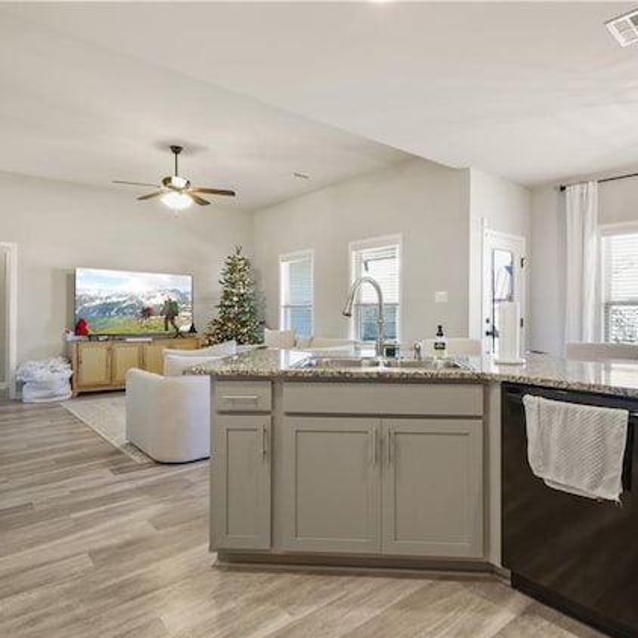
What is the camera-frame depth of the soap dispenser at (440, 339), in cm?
243.6
